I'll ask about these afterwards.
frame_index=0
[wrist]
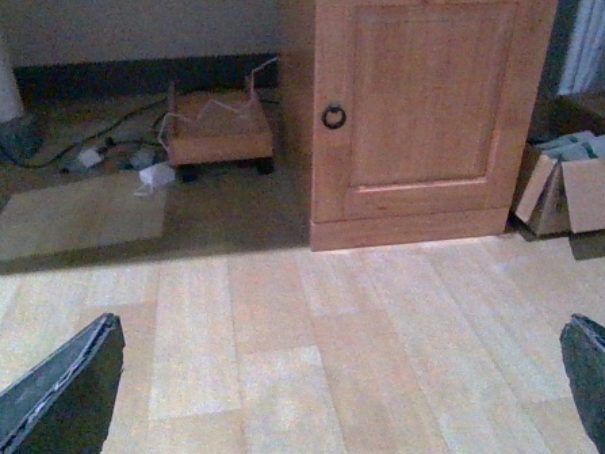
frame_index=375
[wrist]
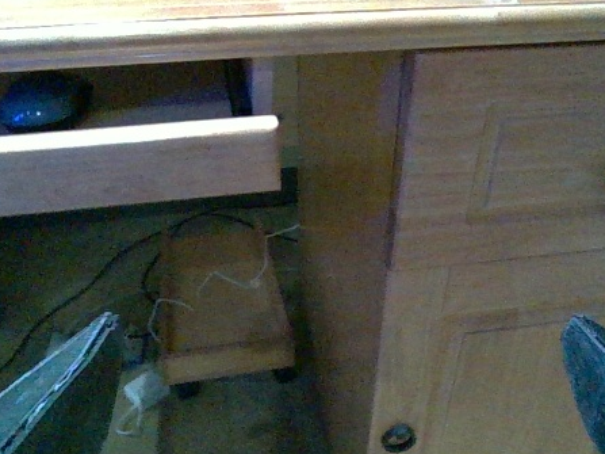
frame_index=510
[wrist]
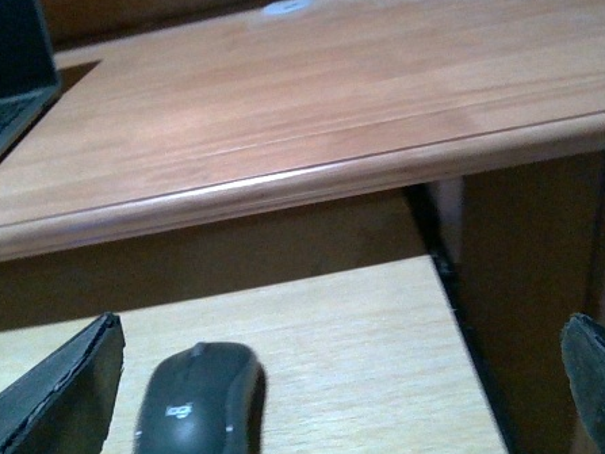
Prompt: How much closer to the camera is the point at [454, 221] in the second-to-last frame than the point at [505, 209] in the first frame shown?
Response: 61.0 cm

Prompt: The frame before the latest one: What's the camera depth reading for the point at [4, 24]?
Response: 31.9 cm

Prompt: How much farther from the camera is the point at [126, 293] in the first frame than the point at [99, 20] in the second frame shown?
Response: 63.6 cm

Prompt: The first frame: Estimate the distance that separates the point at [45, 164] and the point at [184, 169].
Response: 38.5 cm

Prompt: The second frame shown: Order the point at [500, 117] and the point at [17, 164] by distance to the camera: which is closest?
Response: The point at [17, 164]

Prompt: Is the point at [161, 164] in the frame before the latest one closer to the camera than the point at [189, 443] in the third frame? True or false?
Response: False

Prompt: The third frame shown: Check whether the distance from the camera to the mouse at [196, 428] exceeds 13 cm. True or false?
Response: True

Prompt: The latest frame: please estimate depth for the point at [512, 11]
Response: 46.9 cm

